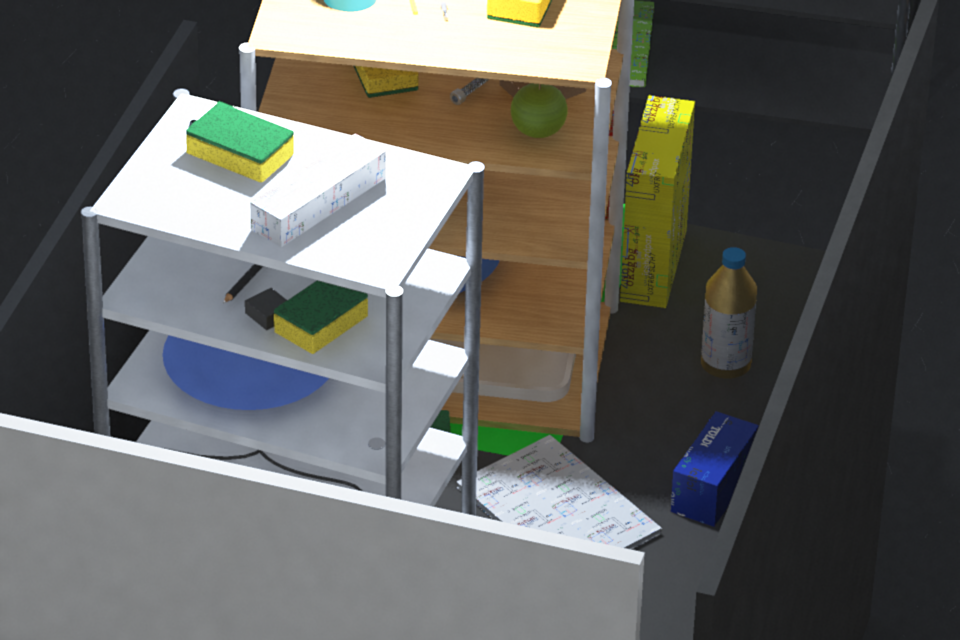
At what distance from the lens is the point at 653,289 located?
5228mm

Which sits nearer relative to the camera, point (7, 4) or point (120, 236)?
point (120, 236)

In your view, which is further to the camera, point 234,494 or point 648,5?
point 648,5

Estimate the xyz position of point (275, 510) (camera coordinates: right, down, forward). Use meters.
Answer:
(-0.226, 0.210, 4.268)

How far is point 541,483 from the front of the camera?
494.4cm

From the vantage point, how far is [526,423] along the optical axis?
5036 mm

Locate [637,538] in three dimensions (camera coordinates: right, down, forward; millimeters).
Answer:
(198, 275, 4867)

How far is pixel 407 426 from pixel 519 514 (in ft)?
1.161

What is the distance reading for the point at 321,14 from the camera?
477.7 cm

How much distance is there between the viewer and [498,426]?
504.2cm

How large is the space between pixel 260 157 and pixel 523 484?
0.686 meters

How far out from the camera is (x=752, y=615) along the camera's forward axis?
14.704 feet

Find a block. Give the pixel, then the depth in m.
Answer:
(264,307), 4.507 m

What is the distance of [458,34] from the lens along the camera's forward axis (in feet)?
15.579

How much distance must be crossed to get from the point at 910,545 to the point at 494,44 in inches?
58.22

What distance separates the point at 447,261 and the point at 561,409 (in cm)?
50.4

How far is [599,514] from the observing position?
4.900m

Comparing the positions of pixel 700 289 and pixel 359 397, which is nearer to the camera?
pixel 359 397

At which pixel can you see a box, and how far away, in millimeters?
(657, 201), 5134 millimeters
